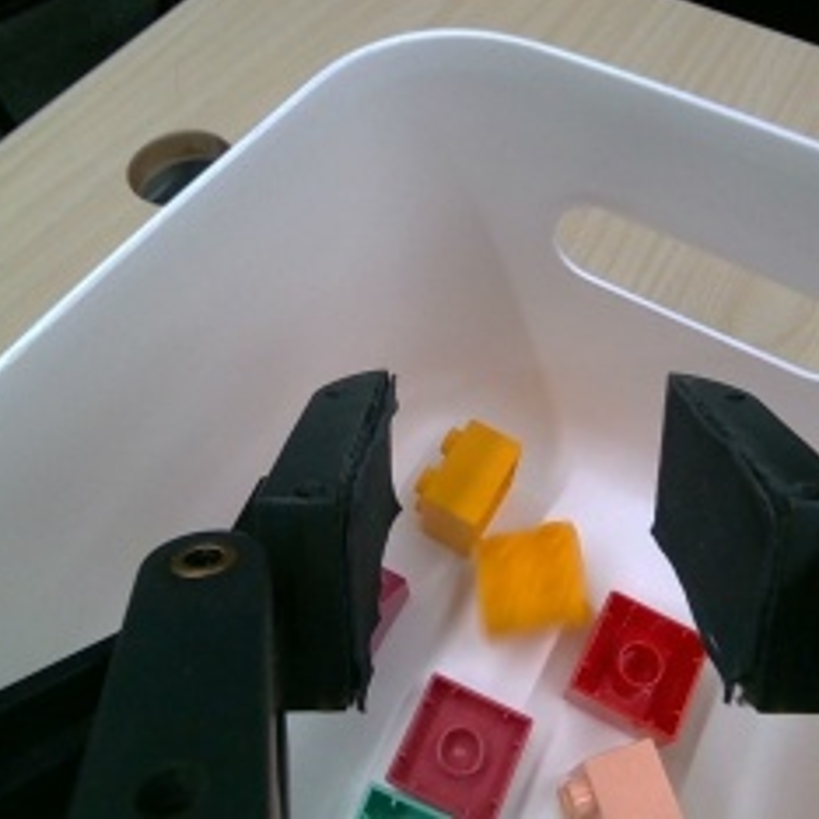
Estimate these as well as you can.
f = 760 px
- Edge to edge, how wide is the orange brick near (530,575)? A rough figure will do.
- The orange brick near (530,575): about 3 cm.
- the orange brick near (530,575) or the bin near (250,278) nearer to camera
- It's the bin.
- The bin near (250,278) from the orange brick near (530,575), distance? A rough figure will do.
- ~12 cm
